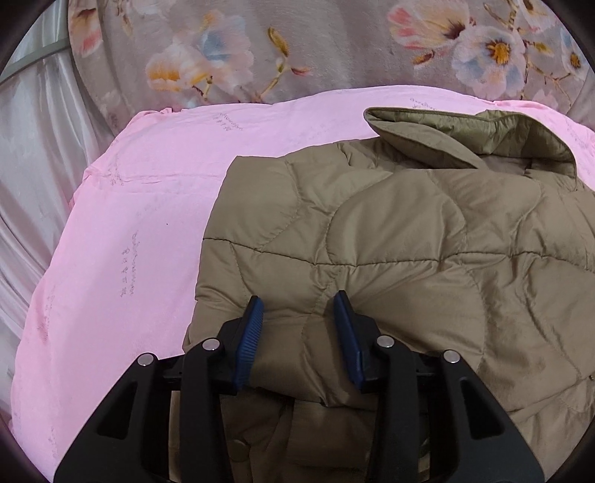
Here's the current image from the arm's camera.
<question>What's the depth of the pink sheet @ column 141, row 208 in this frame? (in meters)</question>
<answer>about 0.274 m</answer>
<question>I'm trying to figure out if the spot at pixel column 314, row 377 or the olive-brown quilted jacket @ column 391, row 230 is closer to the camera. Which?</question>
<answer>the spot at pixel column 314, row 377</answer>
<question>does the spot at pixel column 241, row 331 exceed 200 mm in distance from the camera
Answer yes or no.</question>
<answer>no</answer>
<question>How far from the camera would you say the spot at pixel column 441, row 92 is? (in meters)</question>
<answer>about 0.302 m</answer>
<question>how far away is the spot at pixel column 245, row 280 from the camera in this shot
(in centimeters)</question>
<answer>about 13.1 cm</answer>
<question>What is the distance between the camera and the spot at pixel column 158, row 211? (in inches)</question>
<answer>about 10.5 in</answer>
